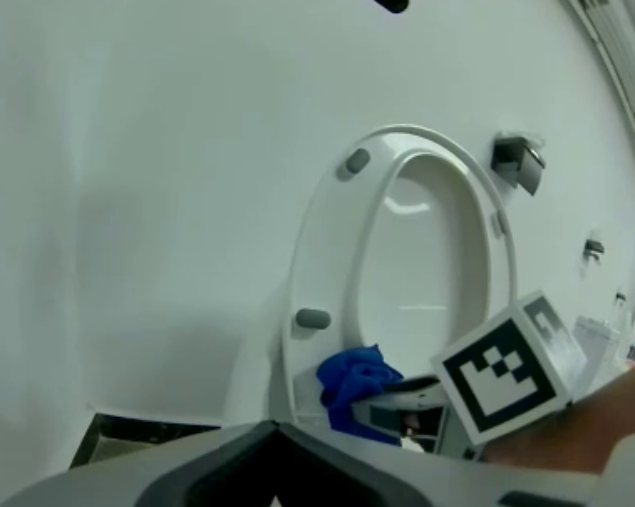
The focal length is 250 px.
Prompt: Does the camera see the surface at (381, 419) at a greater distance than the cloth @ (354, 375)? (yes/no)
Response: No.

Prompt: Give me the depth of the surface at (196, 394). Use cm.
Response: 51 centimetres.

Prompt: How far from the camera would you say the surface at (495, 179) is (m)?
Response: 0.76 metres.

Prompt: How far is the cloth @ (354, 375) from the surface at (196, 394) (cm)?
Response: 48 centimetres.

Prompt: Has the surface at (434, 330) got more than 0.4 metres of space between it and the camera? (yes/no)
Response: No.

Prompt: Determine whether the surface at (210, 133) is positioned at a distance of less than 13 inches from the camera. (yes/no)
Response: No.

